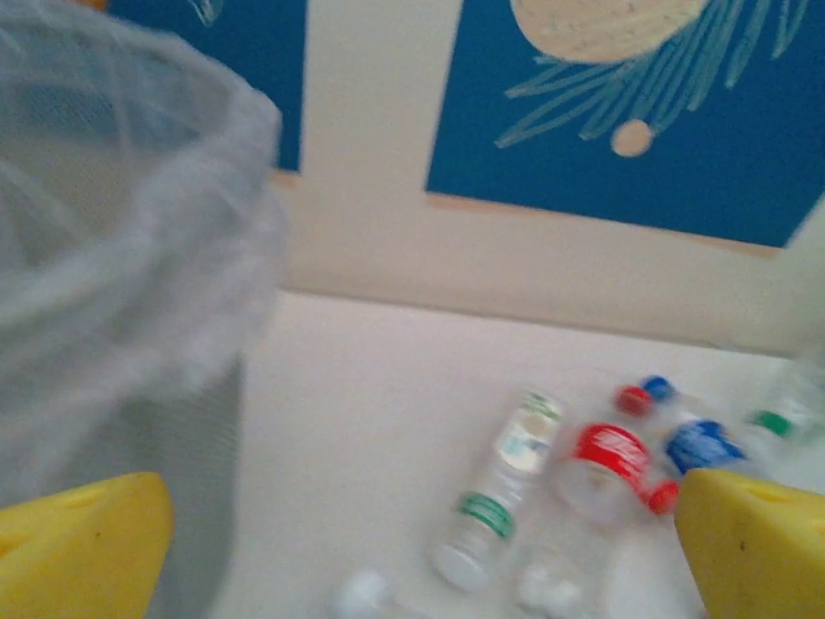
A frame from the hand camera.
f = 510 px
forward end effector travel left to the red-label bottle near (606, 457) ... 8.7 in.
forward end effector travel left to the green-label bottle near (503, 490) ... 7.6 in.
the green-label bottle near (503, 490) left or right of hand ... Right.
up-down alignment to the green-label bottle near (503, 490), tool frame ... Down 7.6 in.
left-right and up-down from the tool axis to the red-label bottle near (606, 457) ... Right 5.5 in, down 7.4 in.
